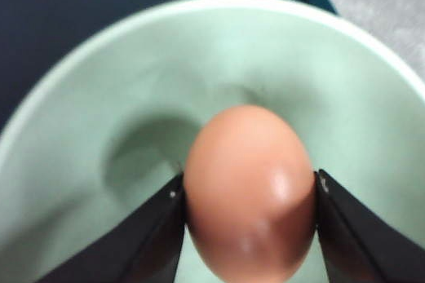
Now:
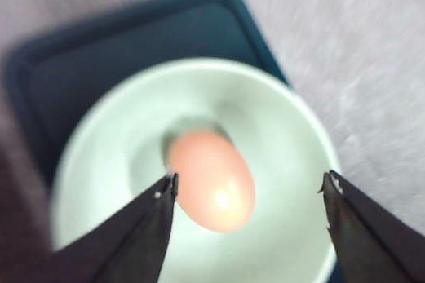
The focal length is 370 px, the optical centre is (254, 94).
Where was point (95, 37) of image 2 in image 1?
out of view
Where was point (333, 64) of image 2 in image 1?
[408, 1]
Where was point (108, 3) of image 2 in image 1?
out of view
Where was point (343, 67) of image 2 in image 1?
[423, 4]
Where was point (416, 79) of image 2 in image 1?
out of view
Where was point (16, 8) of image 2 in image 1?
out of view
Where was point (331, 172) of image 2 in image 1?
on the gripper
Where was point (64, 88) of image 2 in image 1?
[11, 47]
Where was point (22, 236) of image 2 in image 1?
out of view
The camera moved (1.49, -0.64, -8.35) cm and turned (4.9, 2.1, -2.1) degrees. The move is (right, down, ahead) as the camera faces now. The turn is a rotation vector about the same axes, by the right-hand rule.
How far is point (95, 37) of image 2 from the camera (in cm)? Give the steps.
In image 1: out of view, so can't triangulate
Depth by eye ≈ 24.3 cm
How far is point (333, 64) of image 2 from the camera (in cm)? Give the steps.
In image 1: (408, 1)
Lens distortion: small
Corrected for the turn = (408, 1) rotated by (-4.9, -2.1, 2.1) degrees = (393, 40)
Parallax in x = 393 - 333 = 60 px
Pixels from centre = 393 - 254 = 139 px
Depth = (focal length · move right - pixels from centre · move ahead) / parallax = (370 · 1.49 - 139 · (-8.35)) / 60 = (551.3 - (-1160.65)) / 60 = 1711.95 / 60 = 28.5 cm
